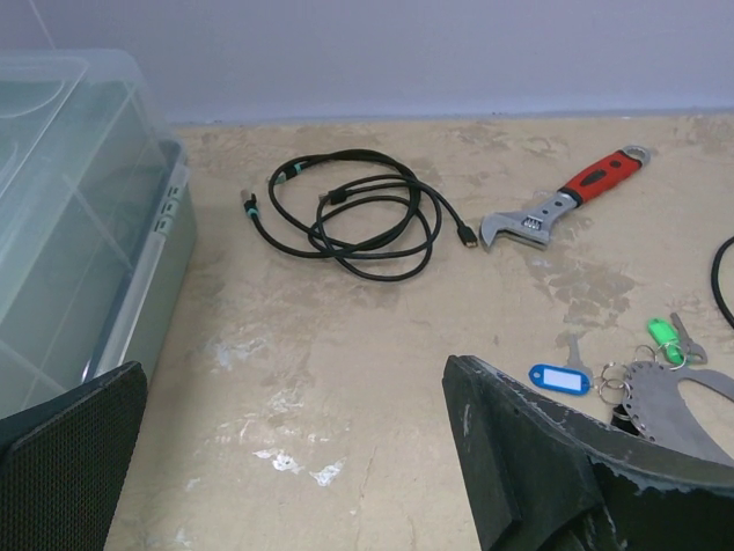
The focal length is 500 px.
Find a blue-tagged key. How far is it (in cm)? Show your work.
Position in the image: (558, 379)
Opposite edges: (529, 372), (589, 385)
Span in the image = sqrt((589 - 529)^2 + (385 - 372)^2) = 61 px
Physical span: about 4.9 cm
Depth = focal length * physical span / span in the image = 500 * 4.9 / 61 = 40.2 cm
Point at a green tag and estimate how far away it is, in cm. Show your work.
Position in the image: (663, 335)
Opposite edges: (653, 319), (682, 360)
Span in the image = sqrt((682 - 653)^2 + (360 - 319)^2) = 50 px
Physical span: about 4.2 cm
Depth = focal length * physical span / span in the image = 500 * 4.2 / 50 = 42.0 cm
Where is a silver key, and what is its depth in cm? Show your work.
Position in the image: (691, 347)
Opposite edges: (671, 313), (700, 363)
Span in the image = sqrt((700 - 671)^2 + (363 - 313)^2) = 58 px
Physical span: about 4.9 cm
Depth = focal length * physical span / span in the image = 500 * 4.9 / 58 = 42.2 cm
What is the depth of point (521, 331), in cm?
45.8
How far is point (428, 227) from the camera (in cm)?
54.0
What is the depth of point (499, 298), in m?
0.48
